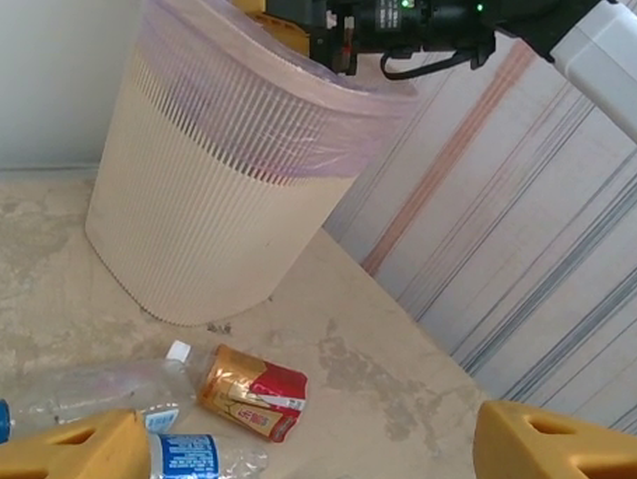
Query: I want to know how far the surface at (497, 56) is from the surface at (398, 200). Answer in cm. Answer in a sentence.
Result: The actual distance between the surface at (497, 56) and the surface at (398, 200) is close to 25.9 centimetres.
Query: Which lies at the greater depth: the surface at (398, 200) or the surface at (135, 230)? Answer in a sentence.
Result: Of the surface at (398, 200) and the surface at (135, 230), the one farther from the camera is the surface at (398, 200).
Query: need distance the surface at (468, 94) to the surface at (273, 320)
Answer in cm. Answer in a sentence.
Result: As the crow flies, the surface at (468, 94) to the surface at (273, 320) is 43.5 centimetres.
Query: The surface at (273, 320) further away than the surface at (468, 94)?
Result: No.
